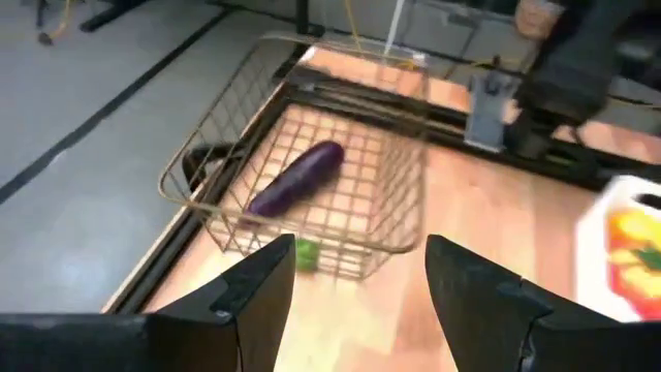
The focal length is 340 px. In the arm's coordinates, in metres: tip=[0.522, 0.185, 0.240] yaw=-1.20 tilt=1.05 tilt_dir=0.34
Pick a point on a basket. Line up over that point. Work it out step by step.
Basket: at (309, 155)
Spot straight below the gripper: below the image
Gap right in the image ≈ -0.030 m
Gap up in the image ≈ 0.245 m
Image right, in the arm's axes = (cos(yaw), sin(yaw)) = (cos(-1.20), sin(-1.20)) = (0.362, -0.932)
Image up, in the arm's axes = (-sin(yaw), cos(yaw)) = (0.932, 0.362)
Move = gap right * image right + gap up * image up = -0.030 * (0.362, -0.932) + 0.245 * (0.932, 0.362) = (0.217, 0.117) m
New position = tip + move = (0.522, 0.185) + (0.217, 0.117) = (0.739, 0.302) m
Length of the move = sqrt(0.217^2 + 0.117^2) = 0.247 m
Lined up before the move (within 0.02 m)? 0.247 >= 0.02, so no
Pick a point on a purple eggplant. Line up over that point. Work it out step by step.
Purple eggplant: at (296, 178)
Spot straight below the gripper: below the image
Gap right in the image ≈ -0.044 m
Gap up in the image ≈ 0.213 m
Image right, in the arm's axes = (cos(yaw), sin(yaw)) = (cos(-1.20), sin(-1.20)) = (0.362, -0.932)
Image up, in the arm's axes = (-sin(yaw), cos(yaw)) = (0.932, 0.362)
Move = gap right * image right + gap up * image up = -0.044 * (0.362, -0.932) + 0.213 * (0.932, 0.362) = (0.183, 0.118) m
New position = tip + move = (0.522, 0.185) + (0.183, 0.118) = (0.705, 0.303) m
Length of the move = sqrt(0.183^2 + 0.118^2) = 0.218 m
Lined up before the move (within 0.02 m)? 0.218 >= 0.02, so no
